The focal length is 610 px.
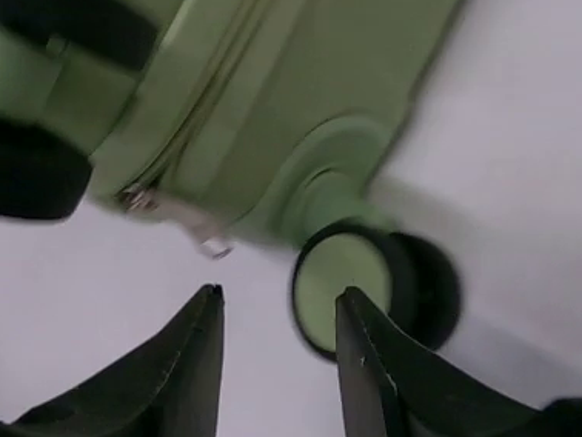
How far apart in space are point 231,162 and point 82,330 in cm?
27.1

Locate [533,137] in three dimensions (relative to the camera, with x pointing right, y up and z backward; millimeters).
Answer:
(99, 33, -247)

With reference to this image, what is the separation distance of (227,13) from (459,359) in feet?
0.520

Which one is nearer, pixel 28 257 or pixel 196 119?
pixel 196 119

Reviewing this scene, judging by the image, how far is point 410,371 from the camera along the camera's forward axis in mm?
92

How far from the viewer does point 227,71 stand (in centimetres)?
19.3

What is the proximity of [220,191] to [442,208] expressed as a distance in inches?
4.04

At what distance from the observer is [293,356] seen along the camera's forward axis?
0.981ft

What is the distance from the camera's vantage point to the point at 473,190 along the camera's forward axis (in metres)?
0.258

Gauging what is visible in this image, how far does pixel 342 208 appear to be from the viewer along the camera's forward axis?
0.253 meters

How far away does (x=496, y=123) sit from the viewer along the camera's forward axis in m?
0.259

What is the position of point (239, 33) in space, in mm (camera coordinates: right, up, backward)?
(-16, 58, -190)

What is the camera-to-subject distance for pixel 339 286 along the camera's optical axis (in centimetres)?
23.4

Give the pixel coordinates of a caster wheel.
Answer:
[381, 290]

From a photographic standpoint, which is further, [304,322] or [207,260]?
[207,260]

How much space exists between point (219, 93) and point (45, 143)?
81mm

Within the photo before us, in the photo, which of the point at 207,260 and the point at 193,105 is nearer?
the point at 193,105

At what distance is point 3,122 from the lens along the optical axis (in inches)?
4.78
